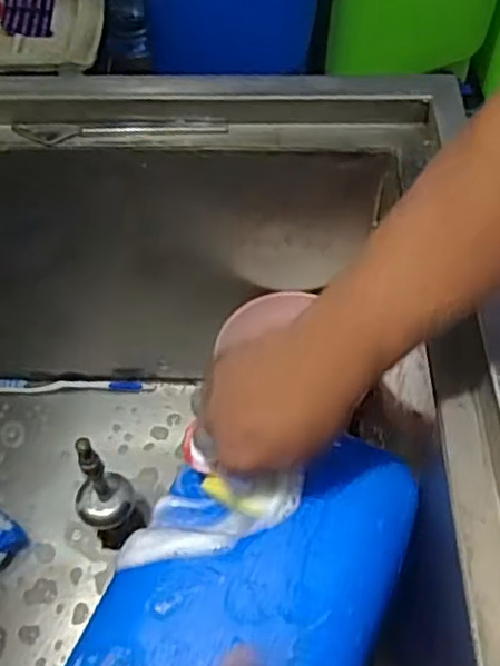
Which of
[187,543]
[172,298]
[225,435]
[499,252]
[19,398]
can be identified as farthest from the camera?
[19,398]

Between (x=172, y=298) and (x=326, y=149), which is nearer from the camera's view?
(x=326, y=149)

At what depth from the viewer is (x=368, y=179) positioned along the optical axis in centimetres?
60.7

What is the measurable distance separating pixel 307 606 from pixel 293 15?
2.061 feet

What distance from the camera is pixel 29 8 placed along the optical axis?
81.1 cm

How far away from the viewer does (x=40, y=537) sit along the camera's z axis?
83.6 cm

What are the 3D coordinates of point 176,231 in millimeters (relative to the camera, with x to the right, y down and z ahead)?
(-69, -96, 693)

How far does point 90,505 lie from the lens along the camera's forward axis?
744mm

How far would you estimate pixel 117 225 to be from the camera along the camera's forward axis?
2.259ft

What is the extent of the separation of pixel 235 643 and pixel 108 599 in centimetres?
8.5

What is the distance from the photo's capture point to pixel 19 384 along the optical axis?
92.6 cm

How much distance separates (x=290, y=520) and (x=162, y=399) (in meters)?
0.463

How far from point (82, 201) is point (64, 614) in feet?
1.421

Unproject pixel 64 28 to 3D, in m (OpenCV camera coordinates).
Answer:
(-0.203, -0.334, 0.799)

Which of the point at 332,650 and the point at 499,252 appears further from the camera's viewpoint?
the point at 332,650

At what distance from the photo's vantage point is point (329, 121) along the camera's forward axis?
588 millimetres

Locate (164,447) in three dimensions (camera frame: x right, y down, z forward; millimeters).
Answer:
(-100, 134, 882)

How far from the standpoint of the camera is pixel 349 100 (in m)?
0.576

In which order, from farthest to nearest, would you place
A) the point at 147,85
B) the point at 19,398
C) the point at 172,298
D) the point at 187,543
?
1. the point at 19,398
2. the point at 172,298
3. the point at 147,85
4. the point at 187,543

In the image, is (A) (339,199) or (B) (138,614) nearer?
(B) (138,614)

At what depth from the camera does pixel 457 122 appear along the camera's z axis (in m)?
0.562

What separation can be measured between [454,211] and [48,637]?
2.126ft

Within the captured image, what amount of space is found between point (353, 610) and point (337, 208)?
33.3 cm
